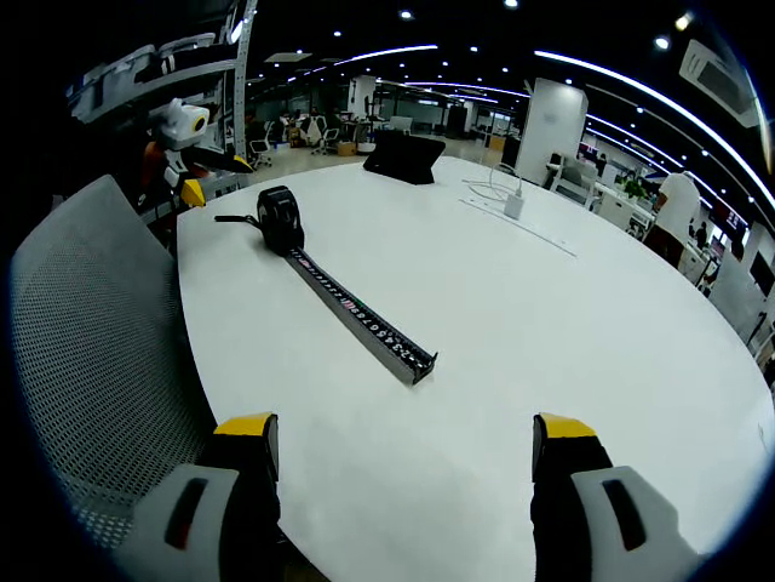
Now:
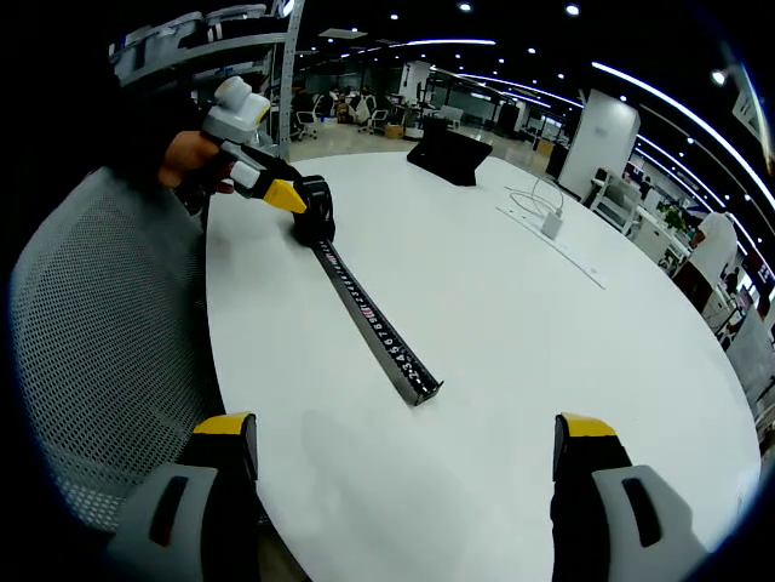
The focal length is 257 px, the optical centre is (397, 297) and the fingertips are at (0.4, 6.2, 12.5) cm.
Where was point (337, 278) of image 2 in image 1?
[312, 279]
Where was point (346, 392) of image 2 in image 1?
[340, 383]
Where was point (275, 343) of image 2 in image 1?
[259, 348]
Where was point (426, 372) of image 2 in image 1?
[418, 349]
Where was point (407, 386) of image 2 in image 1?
[401, 366]
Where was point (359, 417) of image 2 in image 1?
[356, 405]
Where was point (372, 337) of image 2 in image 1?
[357, 326]
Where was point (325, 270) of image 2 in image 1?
[299, 274]
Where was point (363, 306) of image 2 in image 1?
[343, 299]
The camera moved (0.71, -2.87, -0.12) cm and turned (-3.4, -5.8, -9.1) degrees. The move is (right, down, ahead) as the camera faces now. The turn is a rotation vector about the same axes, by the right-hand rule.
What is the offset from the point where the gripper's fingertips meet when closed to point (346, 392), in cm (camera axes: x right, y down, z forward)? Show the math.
Match in image 1: (340, 383)
Lens distortion: small
Without the rotation = (340, 383) rotated by (3.4, 5.8, 9.1) degrees = (356, 357)
Shift in y = 357 − 392 = -35 px
Pixels from centre = 357 − 297 = 60 px
Depth = (focal length × move down − pixels from centre × move ahead) ÷ shift = (257 × (-2.87) − 60 × (-0.12)) ÷ (-35) = (-737.59 − (-7.2)) ÷ (-35) = -730.39 ÷ (-35) = 20.9 cm
Right of the camera ≈ -4.3 cm
Down from the camera ≈ 8.2 cm
From the fingertips = (right, down, depth) − fingertips = (-4.3, 8.2, 20.9) − (0.4, 6.2, 12.5) = (-4.7, 2.0, 8.4) cm
Between the fingers? no
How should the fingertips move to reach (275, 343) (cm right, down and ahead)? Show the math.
Match in image 1: (259, 348)
Lens distortion: significant, but it mostly cancels in the depth
Without the rotation = (259, 348) rotated by (3.4, 5.8, 9.1) degrees = (287, 311)
Shift in y = 311 − 343 = -32 px
Pixels from centre = 311 − 297 = 14 px
Depth = (focal length × move down − pixels from centre × move ahead) ÷ shift = (257 × (-2.87) − 14 × (-0.12)) ÷ (-32) = (-737.59 − (-1.68)) ÷ (-32) = -735.91 ÷ (-32) = 23.0 cm
Right of the camera ≈ -12.0 cm
Down from the camera ≈ 4.5 cm
From the fingertips = (right, down, depth) − fingertips = (-12.0, 4.5, 23.0) − (0.4, 6.2, 12.5) = (-12.4, -1.7, 10.5) cm
Between the fingers? no
